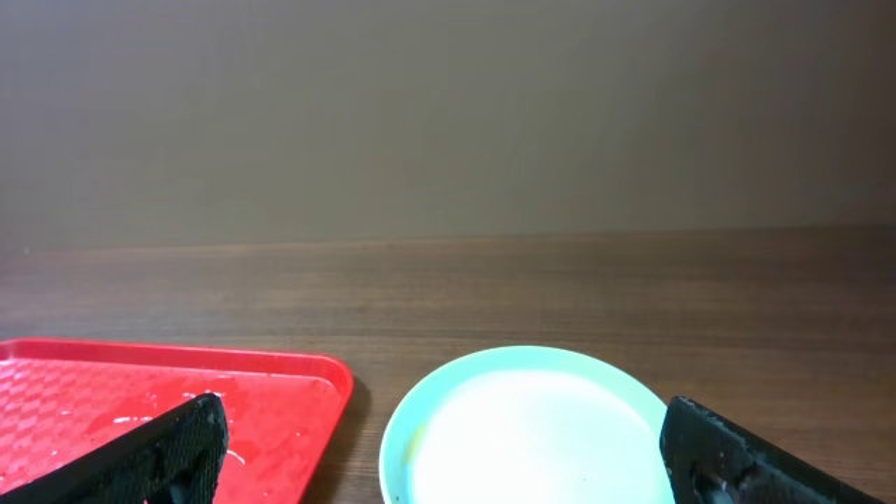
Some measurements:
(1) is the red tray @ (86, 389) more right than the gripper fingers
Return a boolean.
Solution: False
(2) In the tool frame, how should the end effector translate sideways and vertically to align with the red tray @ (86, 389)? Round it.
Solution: Left: 31 cm, down: 20 cm
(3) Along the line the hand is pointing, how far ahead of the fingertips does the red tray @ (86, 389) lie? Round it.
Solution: Approx. 23 cm
